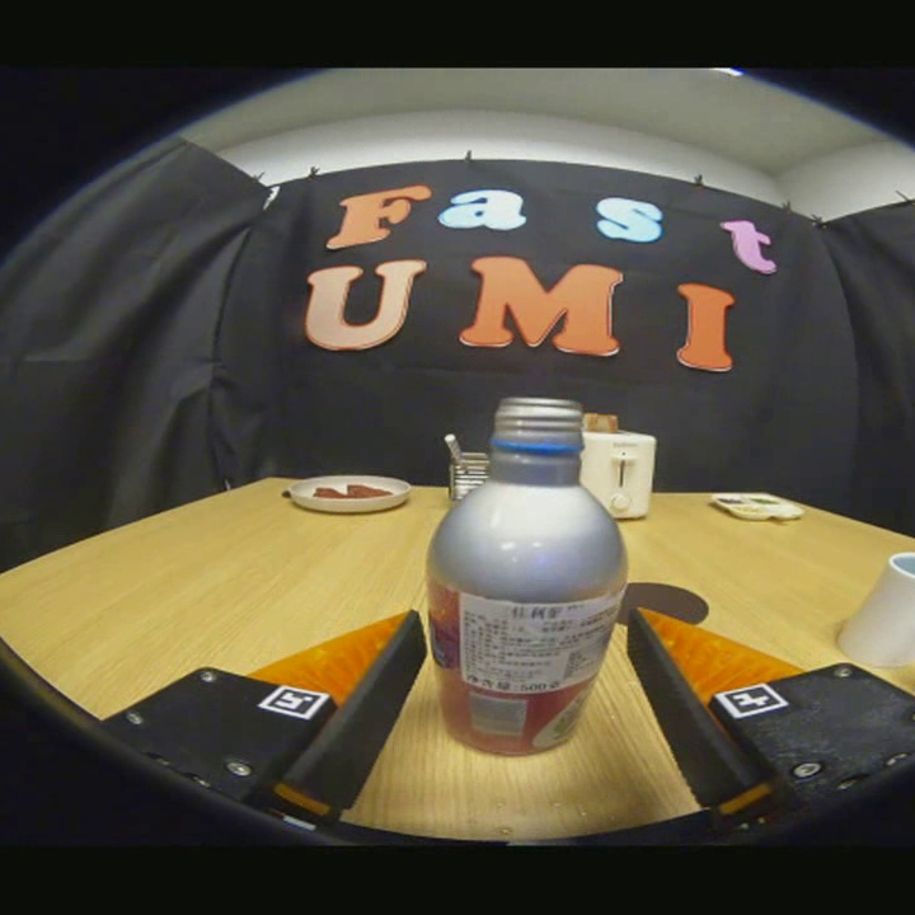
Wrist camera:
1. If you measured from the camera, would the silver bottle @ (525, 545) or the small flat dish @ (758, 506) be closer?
The silver bottle.
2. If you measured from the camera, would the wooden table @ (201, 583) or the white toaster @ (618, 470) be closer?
The wooden table.
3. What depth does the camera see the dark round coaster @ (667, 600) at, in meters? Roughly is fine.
0.35 m.
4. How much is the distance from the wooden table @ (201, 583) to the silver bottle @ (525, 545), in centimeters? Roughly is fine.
35 cm.
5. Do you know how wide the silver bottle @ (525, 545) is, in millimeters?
65 mm.
